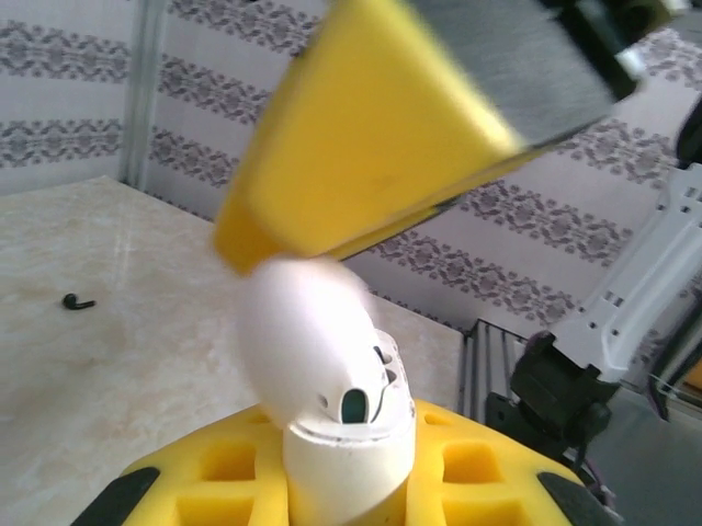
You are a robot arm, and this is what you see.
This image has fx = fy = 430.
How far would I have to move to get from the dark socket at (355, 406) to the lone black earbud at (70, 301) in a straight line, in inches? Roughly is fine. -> around 20 in
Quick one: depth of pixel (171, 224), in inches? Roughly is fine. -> around 28 in
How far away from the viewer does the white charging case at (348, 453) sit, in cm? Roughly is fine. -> around 6 cm
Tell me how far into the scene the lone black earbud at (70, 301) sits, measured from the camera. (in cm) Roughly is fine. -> around 46 cm
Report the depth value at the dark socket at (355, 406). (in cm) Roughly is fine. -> around 6 cm
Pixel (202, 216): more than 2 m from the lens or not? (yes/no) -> no
